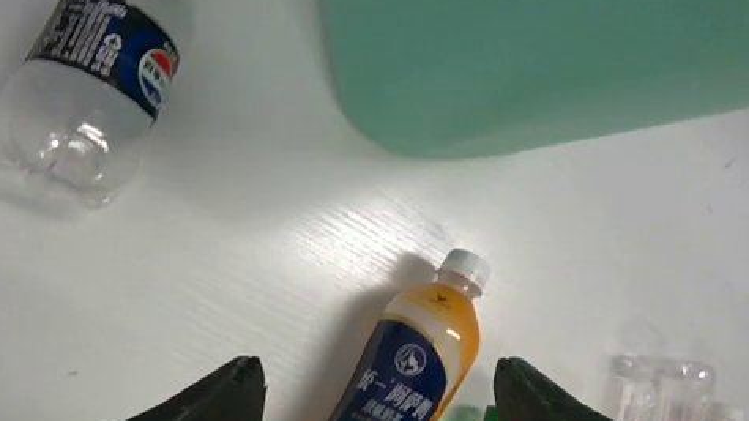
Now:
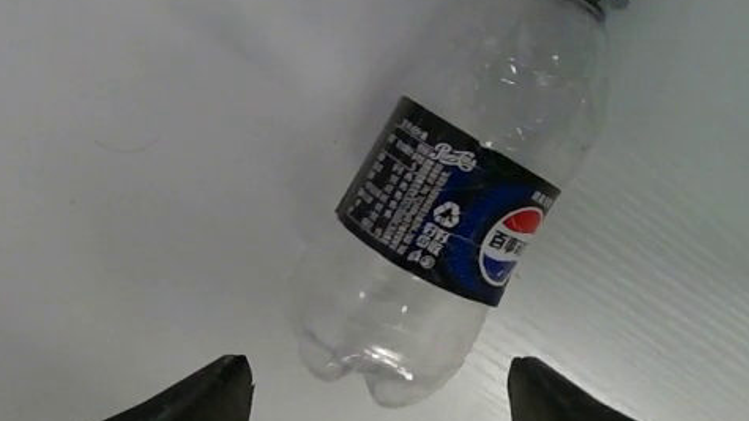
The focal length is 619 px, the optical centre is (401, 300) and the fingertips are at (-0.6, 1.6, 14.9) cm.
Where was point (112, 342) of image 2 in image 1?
out of view
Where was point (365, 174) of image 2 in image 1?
[47, 30]
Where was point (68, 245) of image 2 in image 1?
out of view
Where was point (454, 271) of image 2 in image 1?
[124, 78]
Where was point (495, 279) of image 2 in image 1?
[151, 98]
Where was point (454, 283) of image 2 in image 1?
[126, 86]
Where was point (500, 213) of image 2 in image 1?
[147, 46]
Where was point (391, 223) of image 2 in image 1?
[76, 47]
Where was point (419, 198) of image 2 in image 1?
[92, 31]
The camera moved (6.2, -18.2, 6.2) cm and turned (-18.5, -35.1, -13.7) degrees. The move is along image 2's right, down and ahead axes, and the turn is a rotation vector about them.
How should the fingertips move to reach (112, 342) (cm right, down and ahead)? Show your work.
Match in image 1: out of view, so can't triangulate
Estimated depth ≈ 27.3 cm
Right of the camera ≈ -12.9 cm
Down from the camera ≈ 1.9 cm
From the fingertips = (right, down, depth) − fingertips = (-12.9, 1.9, 27.3) − (-0.6, 1.6, 14.9) = (-12.3, 0.3, 12.4) cm
Is that point where the fingertips would close? no
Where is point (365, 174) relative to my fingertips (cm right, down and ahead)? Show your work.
Match in image 1: (47, 30)
Lens distortion: small
With the camera's turn undone = (47, 30) rotated by (18.5, 35.1, 13.7) degrees = (535, -248)
Parallax in y = -248 − 174 = -422 px
Pixels from centre = -248 − 300 = -548 px
Depth = (focal length × move down − pixels from centre × move ahead) ÷ parallax = (619 × (-18.2) − (-548) × 6.2) ÷ (-422) = (-11265.8 − (-3397.6)) ÷ (-422) = -7868.2 ÷ (-422) = 18.6 cm
Right of the camera = (x − centre x) × depth ÷ focal length = (365 − 401) × 18.6 ÷ 619 = -1.1 cm
Down from the camera = (y − centre y) × depth ÷ focal length = (174 − 300) × 18.6 ÷ 619 = -3.8 cm
From the fingertips = (right, down, depth) − fingertips = (-1.1, -3.8, 18.6) − (-0.6, 1.6, 14.9) = (-0.5, -5.4, 3.7) cm
Is that point where the fingertips would close? no
